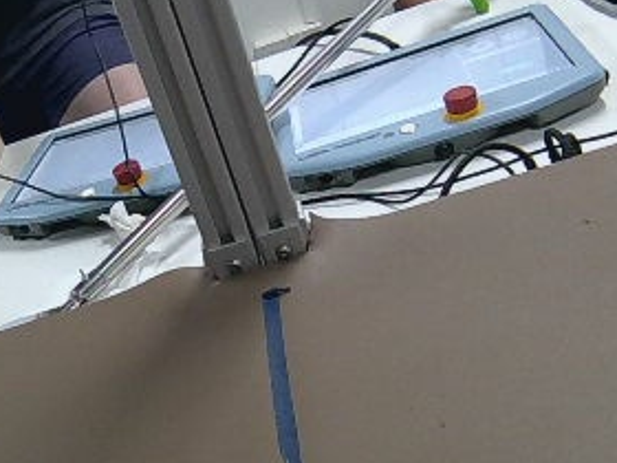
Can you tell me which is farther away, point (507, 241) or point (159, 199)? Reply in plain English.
Of point (507, 241) and point (159, 199), the one with the larger depth is point (159, 199).
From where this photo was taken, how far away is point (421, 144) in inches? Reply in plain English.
Seen from the camera, point (421, 144) lies at a depth of 36 inches.
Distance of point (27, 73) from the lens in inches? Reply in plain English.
The distance between the lens and point (27, 73) is 59 inches.
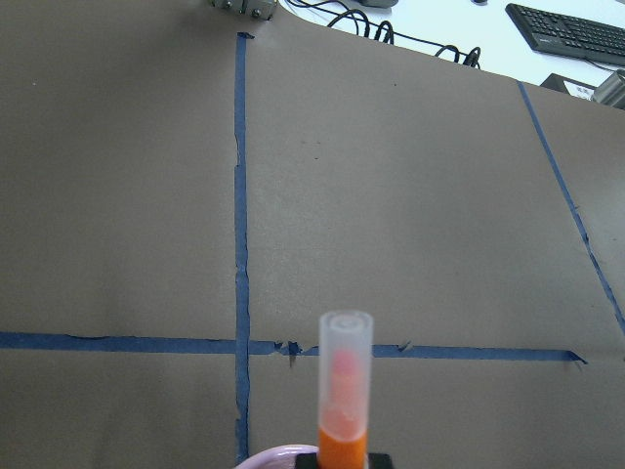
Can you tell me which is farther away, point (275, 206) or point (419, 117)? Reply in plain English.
Of point (275, 206) and point (419, 117), the one with the larger depth is point (419, 117).
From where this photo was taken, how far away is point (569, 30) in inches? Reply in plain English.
Seen from the camera, point (569, 30) lies at a depth of 40 inches.
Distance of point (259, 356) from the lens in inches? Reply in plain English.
The distance between the lens and point (259, 356) is 13 inches.
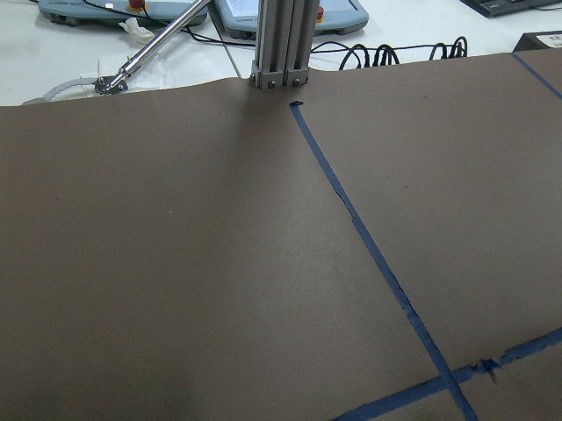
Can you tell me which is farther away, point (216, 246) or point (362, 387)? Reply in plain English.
Of point (216, 246) and point (362, 387), the one with the larger depth is point (216, 246).
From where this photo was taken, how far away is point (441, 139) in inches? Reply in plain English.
Seen from the camera, point (441, 139) lies at a depth of 19 inches.
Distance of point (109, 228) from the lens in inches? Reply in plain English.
The distance between the lens and point (109, 228) is 14 inches.
